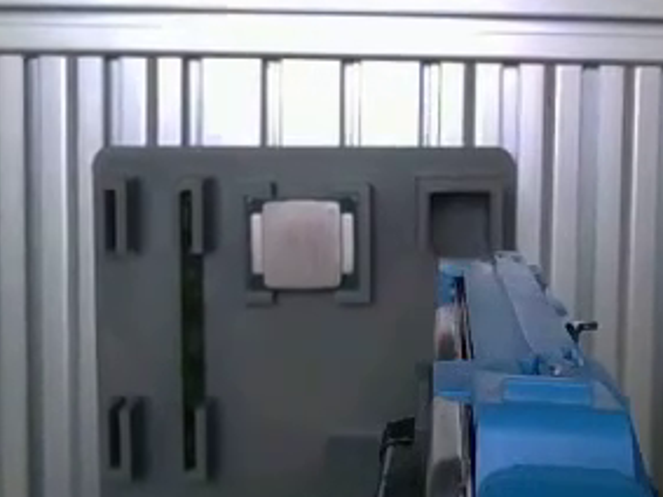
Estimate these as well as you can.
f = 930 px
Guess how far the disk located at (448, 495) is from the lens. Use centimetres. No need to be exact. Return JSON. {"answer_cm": 12}
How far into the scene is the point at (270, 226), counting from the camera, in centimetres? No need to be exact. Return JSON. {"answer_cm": 45}
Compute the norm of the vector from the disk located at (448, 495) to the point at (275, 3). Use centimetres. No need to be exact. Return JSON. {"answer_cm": 37}
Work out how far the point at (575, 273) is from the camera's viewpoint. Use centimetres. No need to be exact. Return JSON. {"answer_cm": 46}
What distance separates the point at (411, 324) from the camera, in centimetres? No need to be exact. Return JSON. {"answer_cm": 46}
